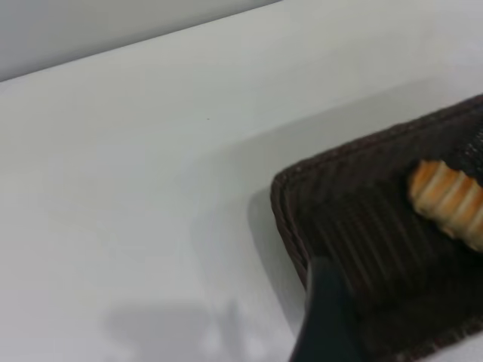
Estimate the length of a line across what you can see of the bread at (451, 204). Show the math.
True span ≈ 6.2 cm
Edge pixels: (438, 227), (468, 177)
Span in pixels = sqrt((468 - 438)^2 + (227 - 177)^2) = 58 px
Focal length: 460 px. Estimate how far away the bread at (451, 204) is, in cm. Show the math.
Distance from the camera = focal length * true span / span in pixels = 460 * 6.2 / 58 = 49.2 cm
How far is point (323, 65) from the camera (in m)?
0.587
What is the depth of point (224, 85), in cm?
56.1
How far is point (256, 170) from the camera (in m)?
0.531
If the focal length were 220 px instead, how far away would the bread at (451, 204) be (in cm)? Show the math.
Distance from the camera = focal length * true span / span in pixels = 220 * 6.2 / 58 = 23.5 cm
